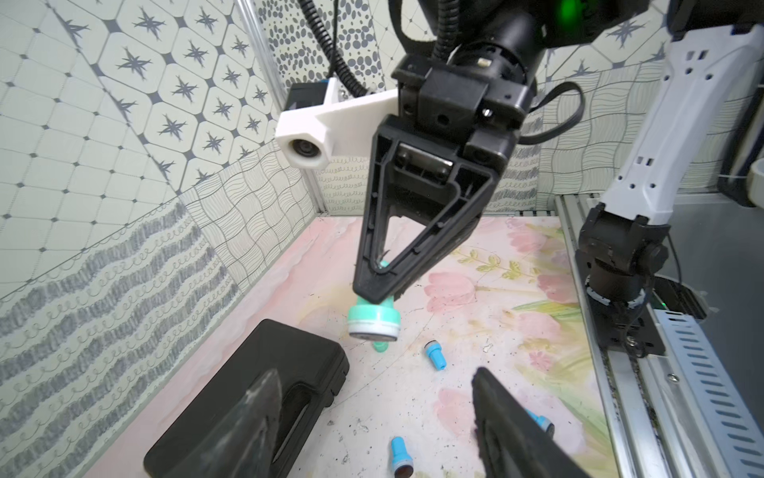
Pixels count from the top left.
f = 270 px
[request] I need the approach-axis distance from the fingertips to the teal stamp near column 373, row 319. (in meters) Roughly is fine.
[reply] 0.03
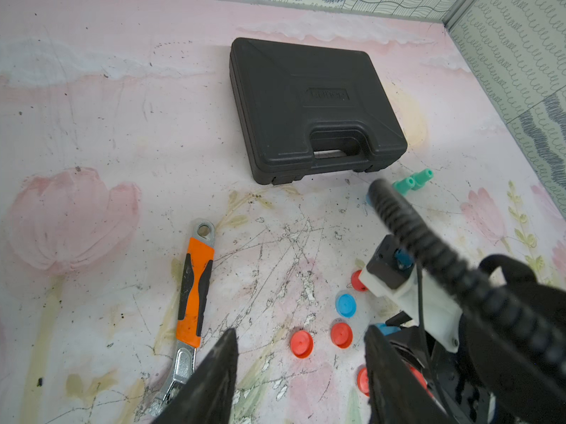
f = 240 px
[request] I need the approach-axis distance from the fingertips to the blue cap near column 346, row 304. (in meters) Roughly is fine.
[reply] 0.16
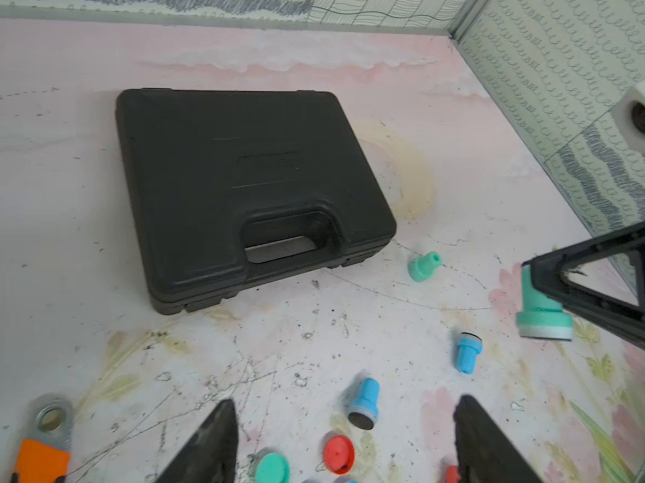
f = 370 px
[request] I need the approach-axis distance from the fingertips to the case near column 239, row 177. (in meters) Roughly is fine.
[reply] 0.24
